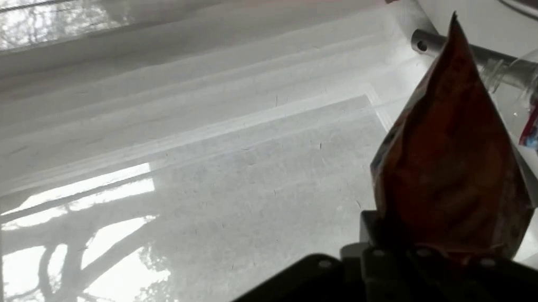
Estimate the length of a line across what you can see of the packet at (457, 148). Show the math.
Real size ≈ 5.9 cm
Edges: (374, 191), (504, 125)
Size in pixels = √((504 − 374)² + (191 − 125)²) = 146 px
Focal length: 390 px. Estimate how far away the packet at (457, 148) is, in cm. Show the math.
Distance = focal length × real size ÷ size in pixels = 390 × 5.9 ÷ 146 = 15.8 cm
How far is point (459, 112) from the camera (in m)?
0.155
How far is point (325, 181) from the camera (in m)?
0.469
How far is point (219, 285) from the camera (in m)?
0.419
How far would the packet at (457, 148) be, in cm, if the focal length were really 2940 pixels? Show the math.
Distance = focal length × real size ÷ size in pixels = 2940 × 5.9 ÷ 146 = 118.8 cm
